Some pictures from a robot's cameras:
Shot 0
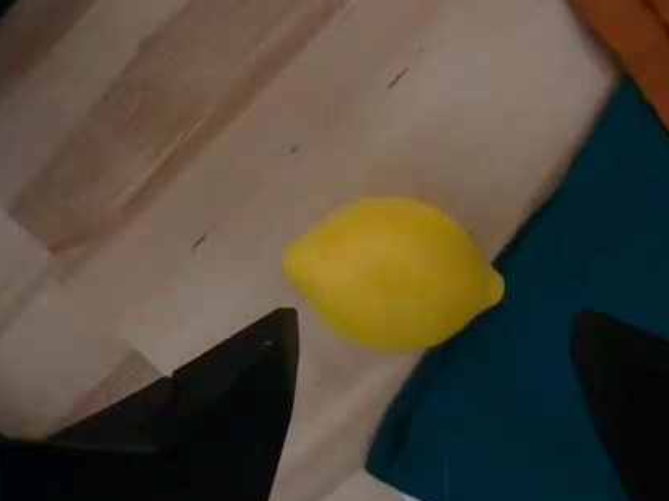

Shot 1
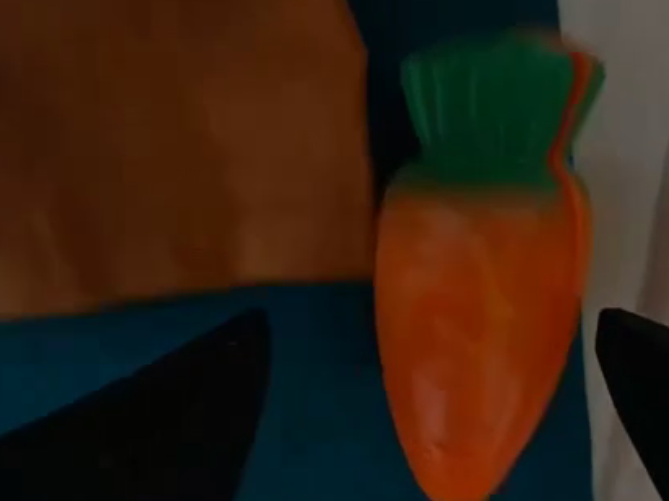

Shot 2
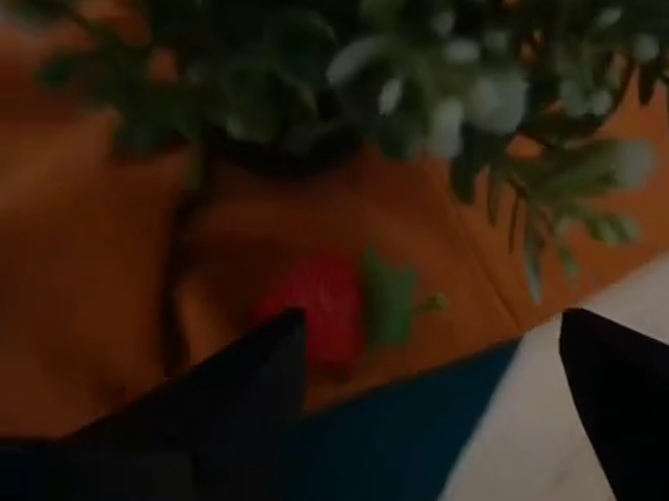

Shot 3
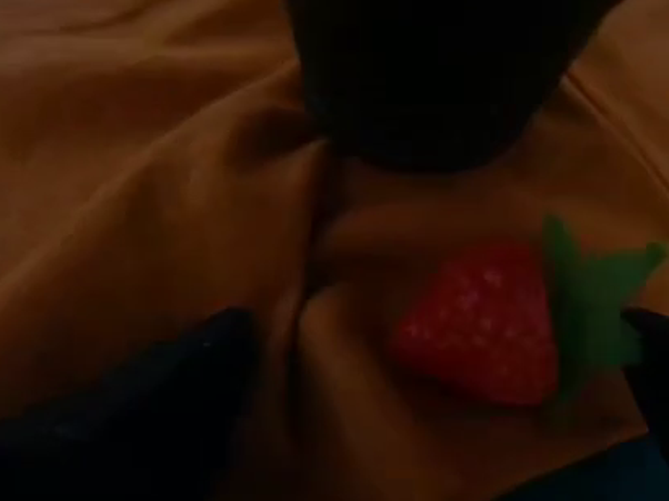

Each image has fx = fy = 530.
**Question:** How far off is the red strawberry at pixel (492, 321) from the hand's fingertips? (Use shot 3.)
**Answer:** Roughly 1.5 centimeters.

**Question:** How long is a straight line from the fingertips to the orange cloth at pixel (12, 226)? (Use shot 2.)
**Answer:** The fingertips are 10.5 centimeters from the orange cloth at pixel (12, 226).

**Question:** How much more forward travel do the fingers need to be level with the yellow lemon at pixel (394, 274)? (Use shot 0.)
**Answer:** I'd say 3.6 centimeters.

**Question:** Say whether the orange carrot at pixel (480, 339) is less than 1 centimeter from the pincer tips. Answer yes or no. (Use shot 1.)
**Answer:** No.

